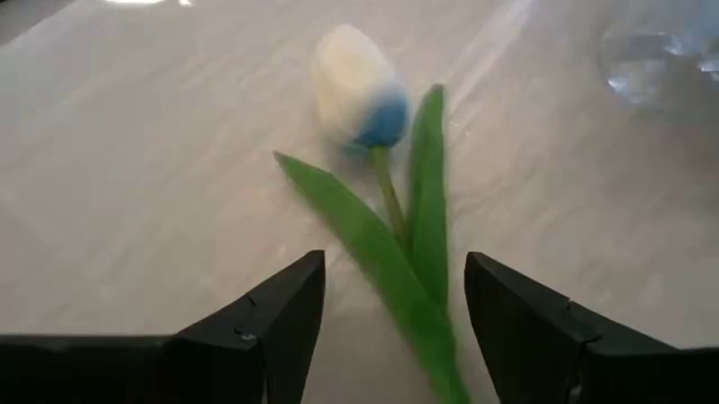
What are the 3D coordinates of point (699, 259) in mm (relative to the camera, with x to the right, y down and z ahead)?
(138, 22, 147)

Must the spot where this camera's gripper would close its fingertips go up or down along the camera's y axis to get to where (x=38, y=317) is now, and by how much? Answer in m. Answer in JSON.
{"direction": "down", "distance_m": 0.024}

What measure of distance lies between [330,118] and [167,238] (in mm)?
84

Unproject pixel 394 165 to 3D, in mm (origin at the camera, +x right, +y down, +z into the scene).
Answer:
(14, -18, 160)

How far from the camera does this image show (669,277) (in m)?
0.145

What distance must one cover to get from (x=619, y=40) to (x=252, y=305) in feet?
0.718

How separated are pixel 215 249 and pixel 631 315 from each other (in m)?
0.167

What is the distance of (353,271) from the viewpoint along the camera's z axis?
5.74 inches

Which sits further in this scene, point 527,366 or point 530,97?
point 530,97

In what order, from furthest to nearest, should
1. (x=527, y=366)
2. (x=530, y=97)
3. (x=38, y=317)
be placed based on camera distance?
1. (x=530, y=97)
2. (x=38, y=317)
3. (x=527, y=366)

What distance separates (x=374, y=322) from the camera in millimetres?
139

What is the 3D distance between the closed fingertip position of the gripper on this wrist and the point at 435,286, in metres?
0.037

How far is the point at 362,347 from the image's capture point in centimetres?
13.6

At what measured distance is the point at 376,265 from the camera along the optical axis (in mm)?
143

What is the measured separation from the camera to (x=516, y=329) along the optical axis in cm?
7.6

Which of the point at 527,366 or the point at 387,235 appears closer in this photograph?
the point at 527,366

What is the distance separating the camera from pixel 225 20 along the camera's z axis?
0.190 metres

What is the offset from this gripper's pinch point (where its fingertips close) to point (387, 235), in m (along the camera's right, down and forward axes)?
(0.000, -0.007, 0.036)

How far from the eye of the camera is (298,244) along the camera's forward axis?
0.149 m

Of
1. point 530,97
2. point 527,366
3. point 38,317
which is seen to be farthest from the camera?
point 530,97

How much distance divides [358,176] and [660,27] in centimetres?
18.0

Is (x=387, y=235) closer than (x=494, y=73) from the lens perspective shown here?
Yes

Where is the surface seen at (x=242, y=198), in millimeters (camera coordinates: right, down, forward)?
(-52, -3, 156)

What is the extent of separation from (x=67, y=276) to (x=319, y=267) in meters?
0.118

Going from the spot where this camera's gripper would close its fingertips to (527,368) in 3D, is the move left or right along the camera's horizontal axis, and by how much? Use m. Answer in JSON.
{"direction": "right", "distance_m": 0.023}

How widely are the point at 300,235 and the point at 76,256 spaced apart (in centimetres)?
9.2

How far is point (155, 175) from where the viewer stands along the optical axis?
16.0 centimetres
